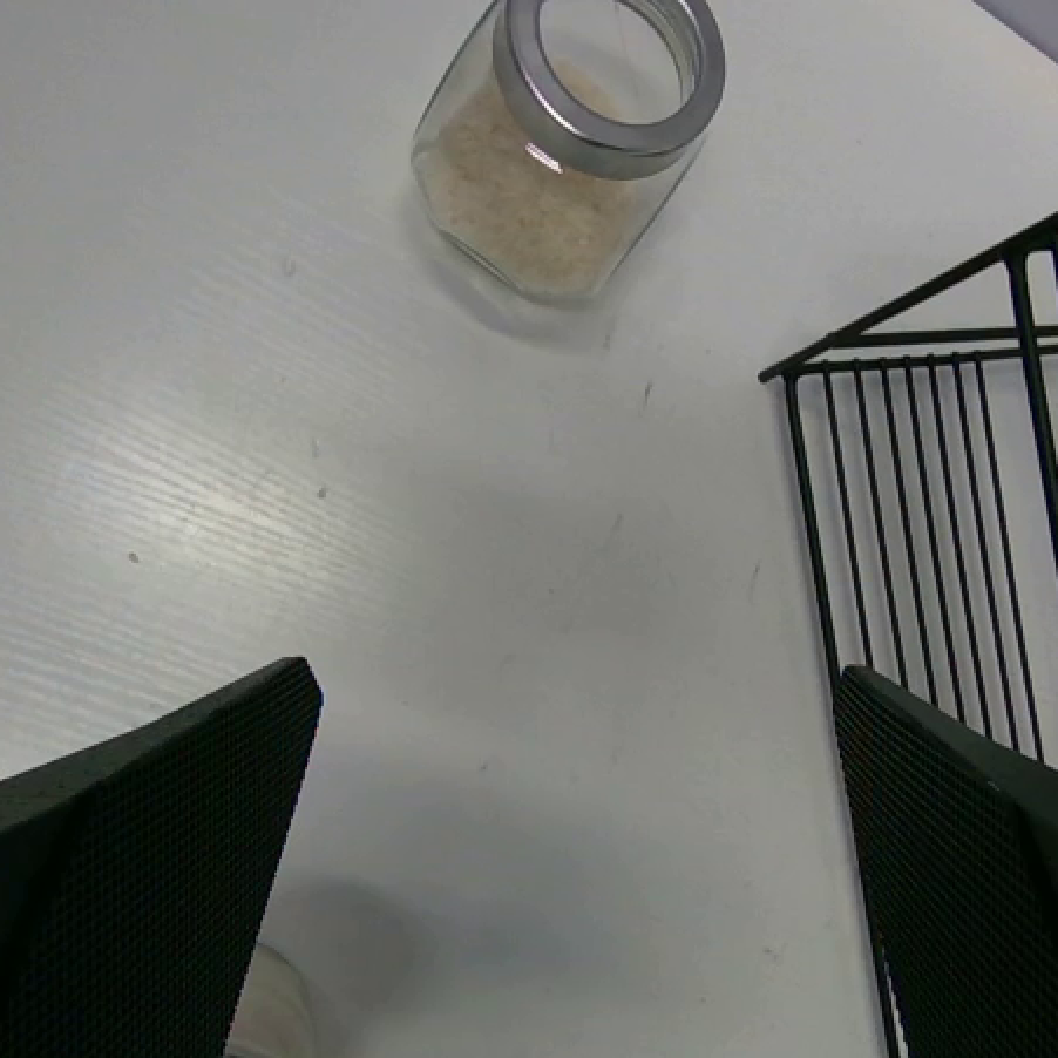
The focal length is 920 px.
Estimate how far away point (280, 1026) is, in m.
0.255
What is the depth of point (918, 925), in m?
0.109
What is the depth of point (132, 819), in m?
0.094
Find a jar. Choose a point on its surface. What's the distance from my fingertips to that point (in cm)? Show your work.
Where the fingertips would meet: at (569, 678), depth: about 14.9 cm
Jar: at (571, 111), depth: about 25.5 cm
Forward = object depth - fingertip depth = 25.5 - 14.9 = 10.6 cm
Right of the fingertips: about -0.4 cm
Down from the fingertips: about -14.6 cm
Straight-line distance = sqrt(forward^2 + right^2 + down^2) = sqrt(10.6^2 + (-0.4)^2 + (-14.6)^2) = 18.0 cm
